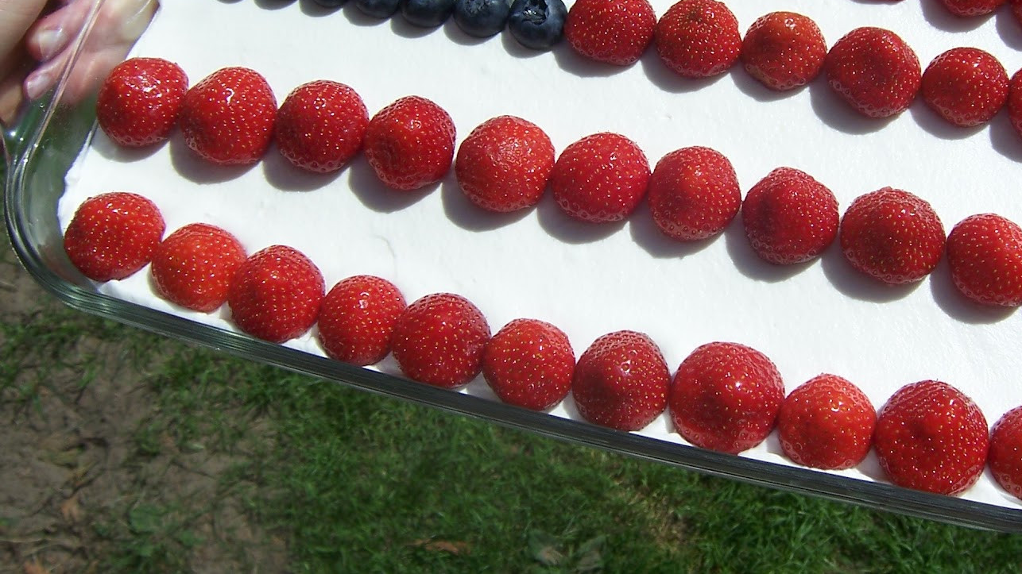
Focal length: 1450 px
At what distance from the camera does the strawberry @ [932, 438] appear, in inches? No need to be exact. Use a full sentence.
From the viewpoint of this photo, the strawberry @ [932, 438] is 16 in away.
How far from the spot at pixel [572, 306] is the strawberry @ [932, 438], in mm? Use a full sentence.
The direct distance between the strawberry @ [932, 438] and the spot at pixel [572, 306] works out to 110 mm.
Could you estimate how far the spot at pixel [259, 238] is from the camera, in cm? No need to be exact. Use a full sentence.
The spot at pixel [259, 238] sits 45 cm from the camera.
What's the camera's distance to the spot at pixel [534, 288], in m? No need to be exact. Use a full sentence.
Measured from the camera, the spot at pixel [534, 288] is 0.43 m away.
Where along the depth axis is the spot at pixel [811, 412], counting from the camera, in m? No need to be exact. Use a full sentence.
From where the picture was taken, the spot at pixel [811, 412] is about 0.40 m away.
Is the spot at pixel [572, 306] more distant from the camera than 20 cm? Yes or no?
Yes
